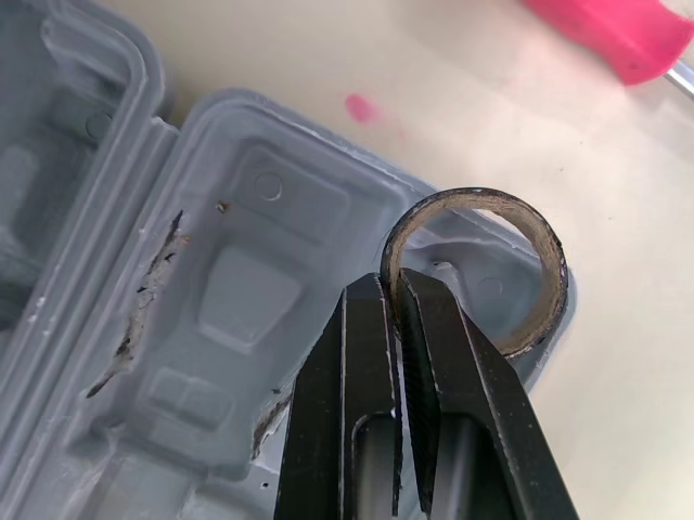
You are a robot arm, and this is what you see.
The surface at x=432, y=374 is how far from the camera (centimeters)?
6.3 cm

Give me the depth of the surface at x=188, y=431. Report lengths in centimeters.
12.8 cm

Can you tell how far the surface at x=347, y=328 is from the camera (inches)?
2.8 in

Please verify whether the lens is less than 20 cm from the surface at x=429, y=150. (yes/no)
yes

